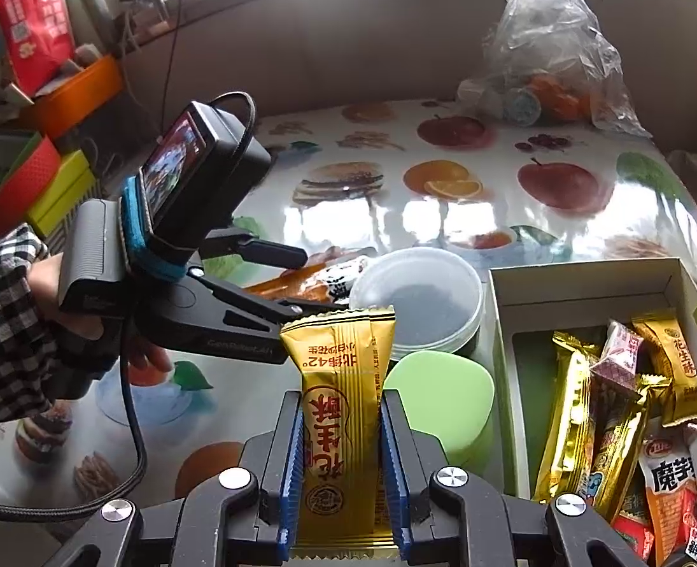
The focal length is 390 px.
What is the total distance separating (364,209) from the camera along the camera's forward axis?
14.02 inches

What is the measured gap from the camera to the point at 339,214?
1.178 ft

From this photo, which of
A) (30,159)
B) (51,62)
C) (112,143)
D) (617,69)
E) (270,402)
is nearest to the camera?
(270,402)

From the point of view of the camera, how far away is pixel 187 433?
0.769 ft

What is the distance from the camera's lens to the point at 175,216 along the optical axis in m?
0.154

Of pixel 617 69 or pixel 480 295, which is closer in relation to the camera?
pixel 480 295

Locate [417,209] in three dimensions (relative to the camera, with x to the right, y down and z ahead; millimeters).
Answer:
(61, -65, 339)

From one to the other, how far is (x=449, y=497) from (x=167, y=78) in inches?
28.74

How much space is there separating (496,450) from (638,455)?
80mm

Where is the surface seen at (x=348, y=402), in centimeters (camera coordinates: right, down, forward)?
(0.0, 3.5, 11.1)

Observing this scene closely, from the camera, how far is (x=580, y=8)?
0.911 feet

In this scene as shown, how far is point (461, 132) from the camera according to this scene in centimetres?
42.5

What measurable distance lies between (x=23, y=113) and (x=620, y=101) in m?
0.853

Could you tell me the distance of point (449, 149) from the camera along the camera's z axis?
404 mm

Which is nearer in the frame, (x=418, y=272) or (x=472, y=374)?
(x=472, y=374)

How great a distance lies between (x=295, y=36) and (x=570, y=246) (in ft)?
1.621

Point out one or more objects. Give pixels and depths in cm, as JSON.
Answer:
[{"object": "glossy fruit-and-burger print tablecloth", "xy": [466, 199], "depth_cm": 33.7}, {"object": "plain beige wall", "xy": [371, 38], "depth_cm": 49.6}]

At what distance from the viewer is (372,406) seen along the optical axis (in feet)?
0.363
